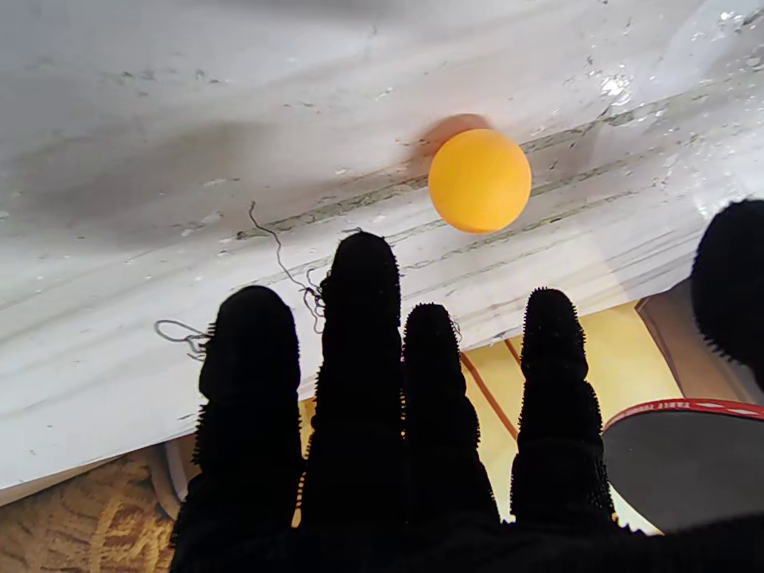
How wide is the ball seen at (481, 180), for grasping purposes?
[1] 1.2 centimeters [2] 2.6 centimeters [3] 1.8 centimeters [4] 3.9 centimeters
[4] 3.9 centimeters
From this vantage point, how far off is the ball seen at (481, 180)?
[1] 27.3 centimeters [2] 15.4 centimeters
[2] 15.4 centimeters
